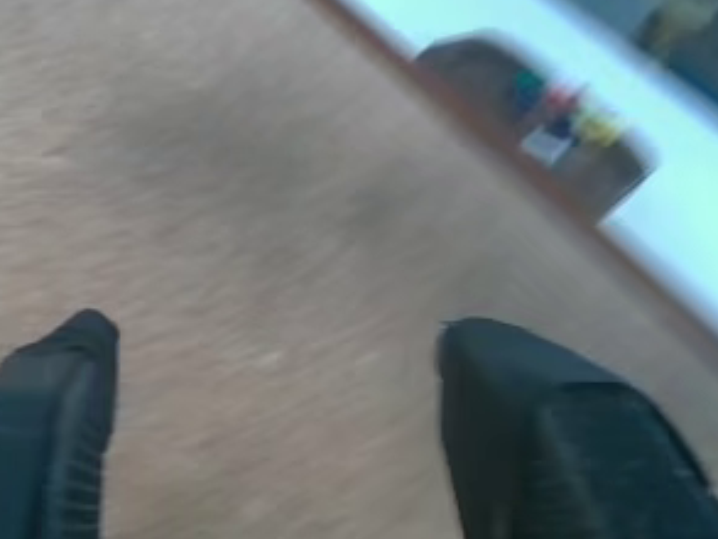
pixel (x=359, y=358) camera range	20 cm
pixel (x=150, y=498) or pixel (x=638, y=290) farther away	Pixel (x=638, y=290)
pixel (x=278, y=82) depth value	28 cm
straight-line distance pixel (x=287, y=300) to pixel (x=229, y=131)	6 cm
nearer of pixel (x=287, y=300) and pixel (x=491, y=184)	Pixel (x=287, y=300)
pixel (x=229, y=131) z distance from camera	25 cm
